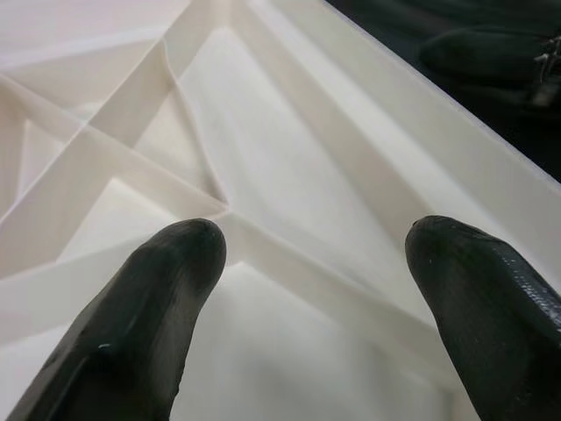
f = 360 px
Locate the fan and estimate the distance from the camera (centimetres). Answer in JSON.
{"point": null, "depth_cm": null}
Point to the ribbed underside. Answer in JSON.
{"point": [262, 176]}
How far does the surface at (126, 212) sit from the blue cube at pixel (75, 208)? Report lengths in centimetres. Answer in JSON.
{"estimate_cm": null}
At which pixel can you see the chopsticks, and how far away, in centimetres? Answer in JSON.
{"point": null, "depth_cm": null}
